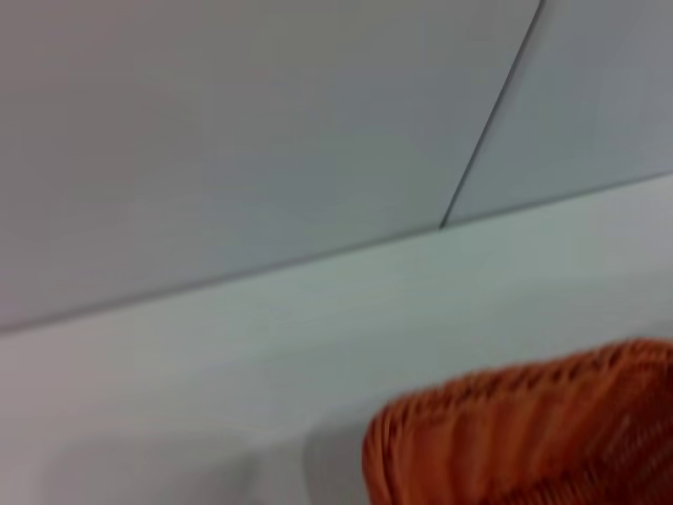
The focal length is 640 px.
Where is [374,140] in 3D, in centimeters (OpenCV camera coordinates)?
(2.7, -6.9, 38.5)

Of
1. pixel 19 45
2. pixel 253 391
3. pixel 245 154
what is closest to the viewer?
pixel 19 45

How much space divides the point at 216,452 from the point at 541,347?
10.26 inches

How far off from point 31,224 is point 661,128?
1.486 ft

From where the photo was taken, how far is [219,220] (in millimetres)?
402

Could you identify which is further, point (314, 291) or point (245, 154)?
point (314, 291)

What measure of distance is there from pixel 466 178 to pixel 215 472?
26.5 cm

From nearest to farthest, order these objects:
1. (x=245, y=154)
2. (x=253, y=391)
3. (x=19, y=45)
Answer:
(x=19, y=45), (x=245, y=154), (x=253, y=391)

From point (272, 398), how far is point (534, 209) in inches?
11.56

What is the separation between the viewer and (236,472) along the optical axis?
1.396 ft

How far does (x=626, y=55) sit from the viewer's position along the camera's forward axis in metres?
0.396

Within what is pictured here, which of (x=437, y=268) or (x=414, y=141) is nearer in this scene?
(x=414, y=141)

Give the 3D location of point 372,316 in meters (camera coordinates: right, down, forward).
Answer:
(0.035, 0.049, 0.516)

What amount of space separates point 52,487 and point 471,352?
1.008 ft

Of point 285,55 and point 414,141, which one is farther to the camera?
point 414,141

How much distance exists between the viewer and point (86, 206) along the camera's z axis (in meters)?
0.360

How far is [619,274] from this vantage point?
562 mm

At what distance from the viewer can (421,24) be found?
31.5 cm

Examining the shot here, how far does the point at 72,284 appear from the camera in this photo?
42.3 cm

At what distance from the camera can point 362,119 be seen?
361mm

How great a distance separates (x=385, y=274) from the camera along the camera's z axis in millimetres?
545

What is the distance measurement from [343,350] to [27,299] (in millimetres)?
224

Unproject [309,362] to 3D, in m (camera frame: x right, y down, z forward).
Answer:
(-0.015, 0.081, 0.484)
